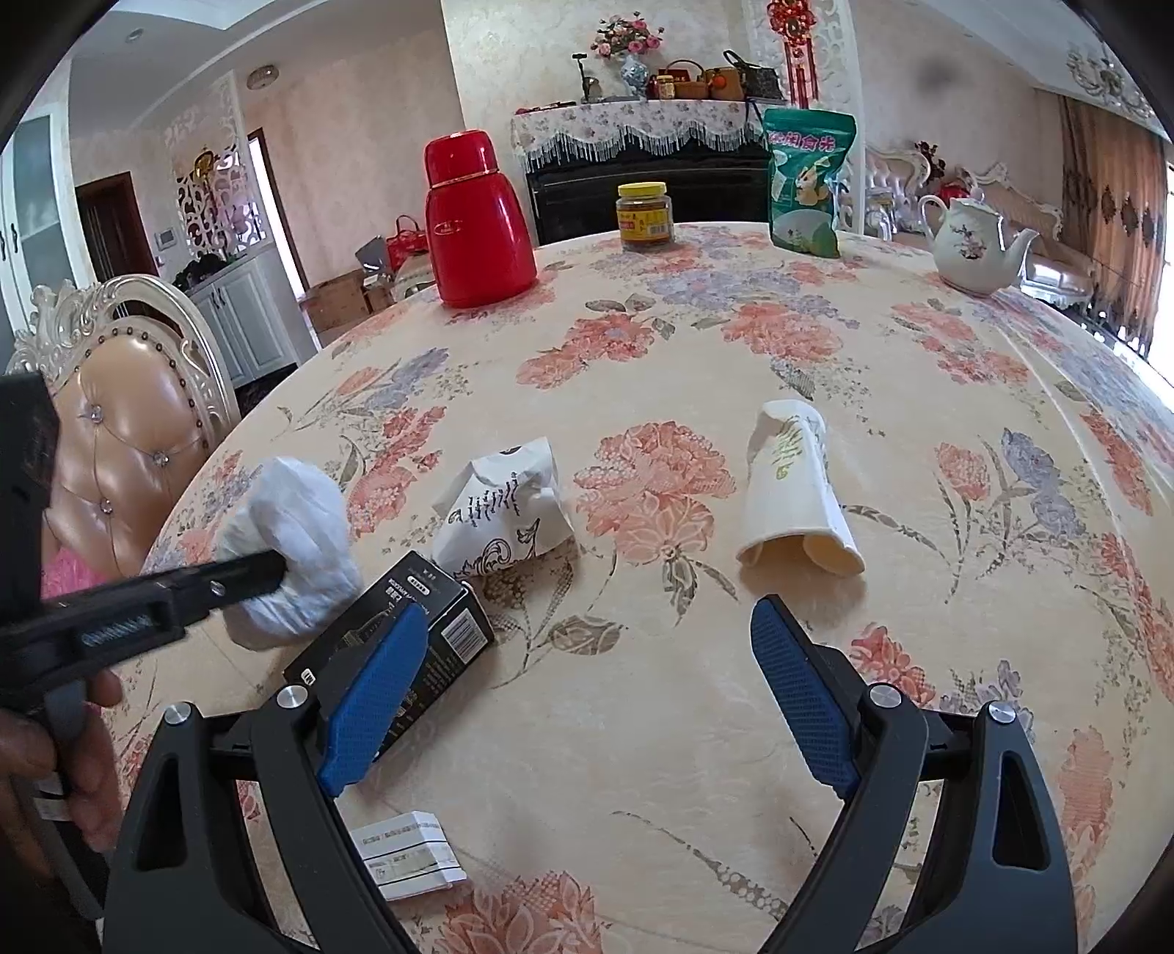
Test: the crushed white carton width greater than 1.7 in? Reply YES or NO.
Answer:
YES
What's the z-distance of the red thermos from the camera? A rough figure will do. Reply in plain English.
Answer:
I'd say 19 in.
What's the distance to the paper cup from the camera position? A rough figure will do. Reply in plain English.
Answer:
Maybe 7 in.
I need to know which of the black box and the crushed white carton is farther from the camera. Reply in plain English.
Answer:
Farther: the crushed white carton
